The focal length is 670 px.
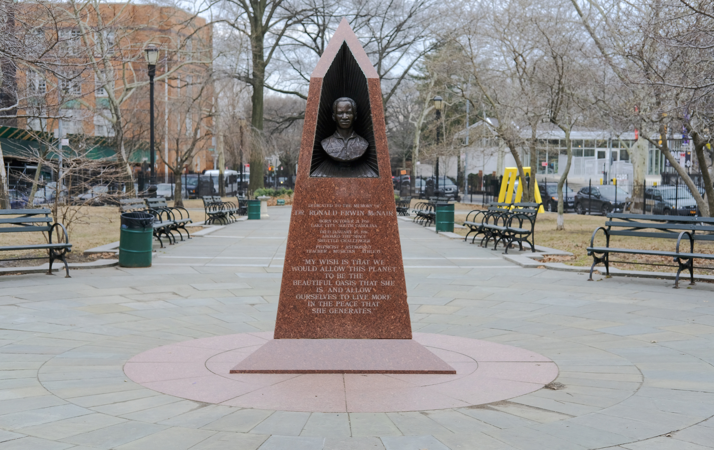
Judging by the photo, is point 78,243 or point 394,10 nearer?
point 78,243

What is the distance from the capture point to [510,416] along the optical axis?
441 centimetres

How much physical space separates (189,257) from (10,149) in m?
27.0

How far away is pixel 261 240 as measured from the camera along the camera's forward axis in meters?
17.6

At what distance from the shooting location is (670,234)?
1077cm

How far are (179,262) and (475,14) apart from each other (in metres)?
15.4

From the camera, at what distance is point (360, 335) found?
592 cm

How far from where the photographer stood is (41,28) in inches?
522

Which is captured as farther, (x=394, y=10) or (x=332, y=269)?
(x=394, y=10)

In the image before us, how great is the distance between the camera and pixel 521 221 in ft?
50.2

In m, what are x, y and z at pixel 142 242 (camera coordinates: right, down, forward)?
(-3.71, 0.31, 11.55)

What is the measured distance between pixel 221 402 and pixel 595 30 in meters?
18.3

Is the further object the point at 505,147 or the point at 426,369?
the point at 505,147

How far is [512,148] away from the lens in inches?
945

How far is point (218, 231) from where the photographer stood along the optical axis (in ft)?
68.5

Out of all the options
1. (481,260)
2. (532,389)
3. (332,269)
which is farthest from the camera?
(481,260)

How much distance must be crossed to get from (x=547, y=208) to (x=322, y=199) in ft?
108

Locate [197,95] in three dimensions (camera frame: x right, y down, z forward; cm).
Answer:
(-795, -646, 3331)

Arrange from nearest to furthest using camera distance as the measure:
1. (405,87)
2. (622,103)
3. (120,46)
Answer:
(622,103), (120,46), (405,87)

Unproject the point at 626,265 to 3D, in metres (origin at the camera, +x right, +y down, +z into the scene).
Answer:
(4.98, 0.75, 12.32)

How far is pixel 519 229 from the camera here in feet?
47.4

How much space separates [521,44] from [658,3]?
1039 centimetres

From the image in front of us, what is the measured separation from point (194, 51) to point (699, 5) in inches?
850
